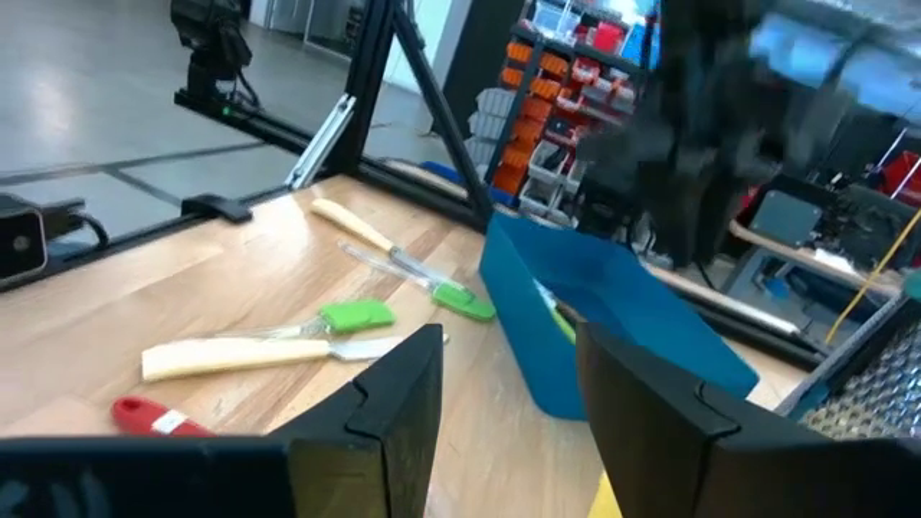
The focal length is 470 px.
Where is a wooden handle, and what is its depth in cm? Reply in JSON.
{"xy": [324, 207], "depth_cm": 53.6}
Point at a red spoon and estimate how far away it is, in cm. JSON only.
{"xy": [141, 416], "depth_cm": 23.7}
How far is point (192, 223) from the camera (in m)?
0.43
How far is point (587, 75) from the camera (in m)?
2.11
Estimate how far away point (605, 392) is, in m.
0.09
